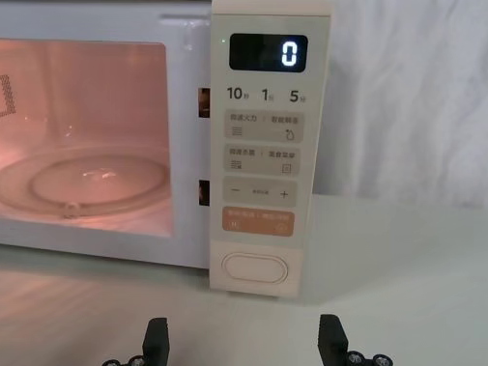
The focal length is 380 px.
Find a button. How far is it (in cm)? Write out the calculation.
Position in the image: (249, 270)
Edge pixels: (222, 265), (287, 271)
Apparent size = √((287 − 222)² + (271 − 265)²) = 65 px
Physical size ≈ 5.7 cm
Distance from the camera = focal length × physical size / apparent size = 380 × 5.7 / 65 = 33.3 cm
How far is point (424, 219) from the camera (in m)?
0.515
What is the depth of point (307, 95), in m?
0.265
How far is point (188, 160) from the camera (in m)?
0.300
